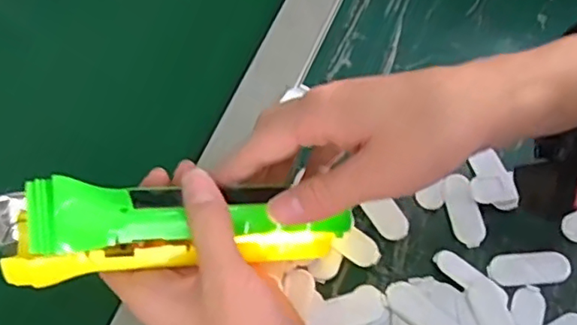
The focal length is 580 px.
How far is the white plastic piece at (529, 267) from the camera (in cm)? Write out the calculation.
Edge pixels: (486, 273), (571, 266)
Physical span ≈ 5.3 cm
Span in the image = √((571 - 486)² + (273 - 266)²) = 85 px
Depth = focal length × physical span / span in the image = 580 × 5.3 / 85 = 36.2 cm
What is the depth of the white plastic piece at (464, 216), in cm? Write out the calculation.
Edge pixels: (452, 175), (474, 248)
Physical span ≈ 4.9 cm
Span in the image = √((474 - 452)² + (248 - 175)²) = 76 px
Depth = focal length × physical span / span in the image = 580 × 4.9 / 76 = 37.4 cm
